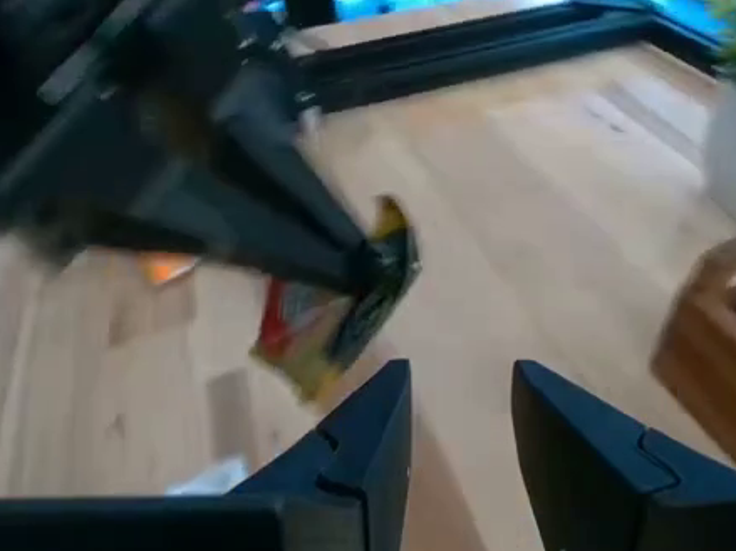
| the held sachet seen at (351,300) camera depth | 132 millimeters. |
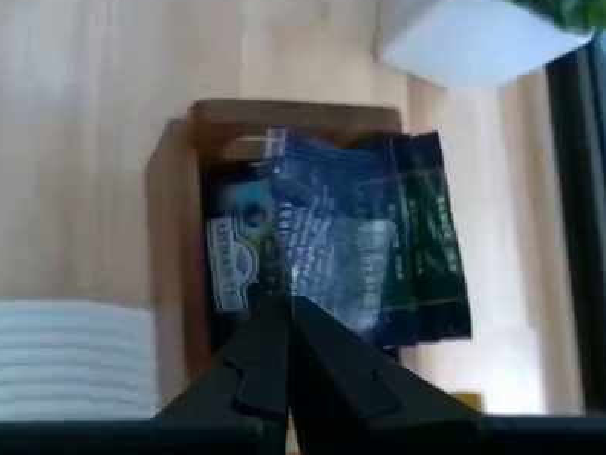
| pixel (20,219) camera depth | 166 millimeters. |
